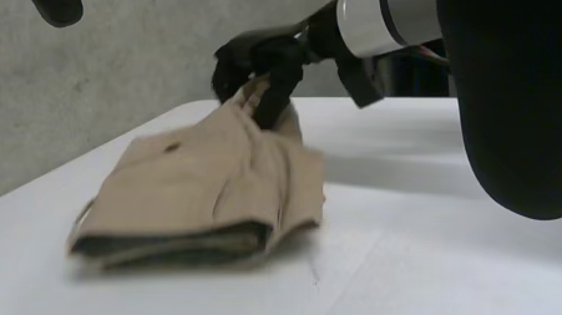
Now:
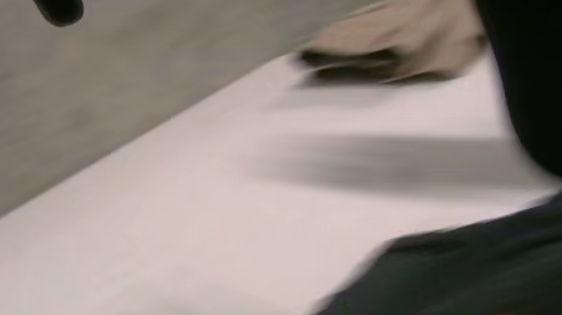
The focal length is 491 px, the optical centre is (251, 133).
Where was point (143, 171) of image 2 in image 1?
[36, 226]
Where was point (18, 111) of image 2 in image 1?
out of view
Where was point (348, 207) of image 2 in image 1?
[258, 293]
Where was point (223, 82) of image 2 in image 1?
[126, 127]
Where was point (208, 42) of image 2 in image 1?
[114, 85]
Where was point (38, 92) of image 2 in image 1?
out of view
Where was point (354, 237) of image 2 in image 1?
out of view
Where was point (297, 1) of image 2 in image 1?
[206, 50]
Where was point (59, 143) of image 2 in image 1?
out of view
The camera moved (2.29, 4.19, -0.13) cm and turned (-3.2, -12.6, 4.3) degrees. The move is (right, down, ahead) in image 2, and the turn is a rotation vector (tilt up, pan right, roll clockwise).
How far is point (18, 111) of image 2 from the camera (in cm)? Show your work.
Same point in image 1: out of view, so can't triangulate
Estimated depth: about 67.2 cm
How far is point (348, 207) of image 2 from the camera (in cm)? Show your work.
Same point in image 1: (258, 293)
Lens distortion: small
Corrected for the turn = (258, 293) rotated by (3.2, 12.6, -4.3) degrees = (378, 262)
Parallax in y = 262 - 207 = 55 px
Pixels from centre = 262 - 133 = 129 px
Depth = (focal length * move down - pixels from centre * move ahead) / parallax = (491 * 4.19 - 129 * (-0.13)) / 55 = (2057.29 - (-16.77)) / 55 = 2074.06 / 55 = 37.7 cm
